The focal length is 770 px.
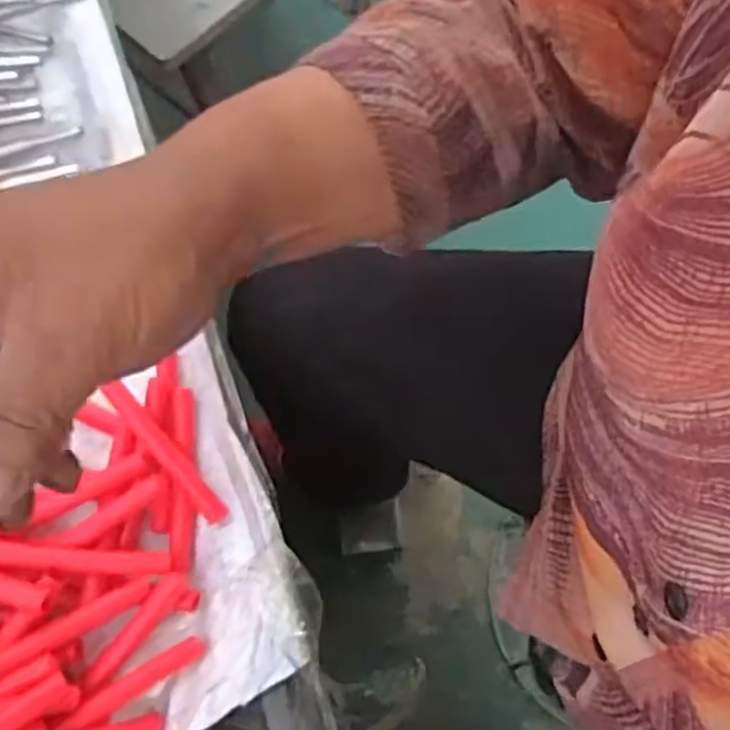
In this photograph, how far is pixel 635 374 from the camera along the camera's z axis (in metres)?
0.261

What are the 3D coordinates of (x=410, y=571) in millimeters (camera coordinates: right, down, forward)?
(63, 255, 942)

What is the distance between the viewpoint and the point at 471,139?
0.322m

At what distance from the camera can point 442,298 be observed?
0.525 meters

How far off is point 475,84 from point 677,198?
110 mm

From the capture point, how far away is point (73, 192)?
0.234m

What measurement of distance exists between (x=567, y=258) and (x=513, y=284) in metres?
0.045

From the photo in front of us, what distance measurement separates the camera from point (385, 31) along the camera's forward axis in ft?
0.995

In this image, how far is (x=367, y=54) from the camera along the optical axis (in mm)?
298

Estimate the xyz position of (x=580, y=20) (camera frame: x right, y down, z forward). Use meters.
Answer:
(0.086, -0.134, 0.294)

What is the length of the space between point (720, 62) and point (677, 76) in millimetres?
18

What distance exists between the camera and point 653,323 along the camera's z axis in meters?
0.253

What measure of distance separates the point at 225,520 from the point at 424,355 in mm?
172

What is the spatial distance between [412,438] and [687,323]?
310mm

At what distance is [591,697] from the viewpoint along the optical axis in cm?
37.0

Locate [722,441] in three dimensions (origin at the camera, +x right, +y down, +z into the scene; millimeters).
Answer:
(115, 24, 234)

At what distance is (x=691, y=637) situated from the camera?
0.242 meters
